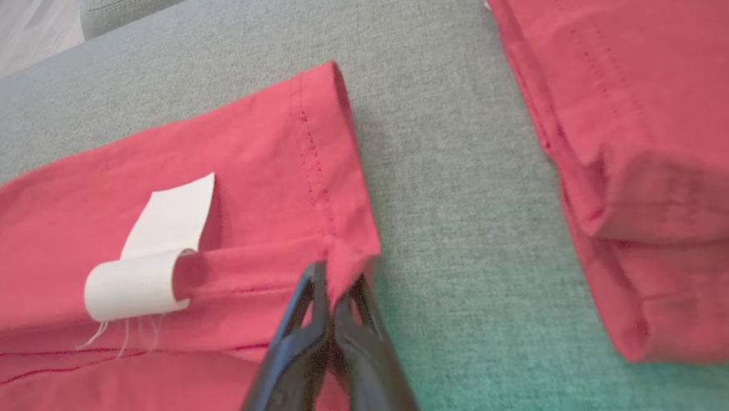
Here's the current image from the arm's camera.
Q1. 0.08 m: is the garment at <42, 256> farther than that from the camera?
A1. yes

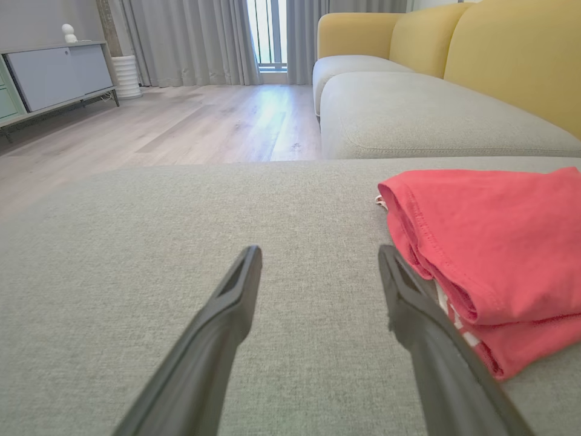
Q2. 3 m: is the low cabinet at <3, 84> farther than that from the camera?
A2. no

